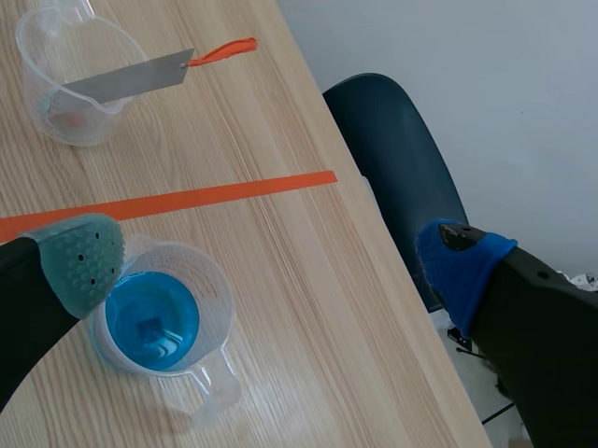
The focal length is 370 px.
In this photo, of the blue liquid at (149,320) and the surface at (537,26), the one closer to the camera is the blue liquid at (149,320).
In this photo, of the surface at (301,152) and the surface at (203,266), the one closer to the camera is the surface at (203,266).
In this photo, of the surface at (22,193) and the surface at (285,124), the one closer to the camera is the surface at (22,193).
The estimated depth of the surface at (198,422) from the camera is 0.316 meters.
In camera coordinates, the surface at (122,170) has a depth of 0.362 meters.
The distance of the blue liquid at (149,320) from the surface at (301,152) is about 0.320 meters.
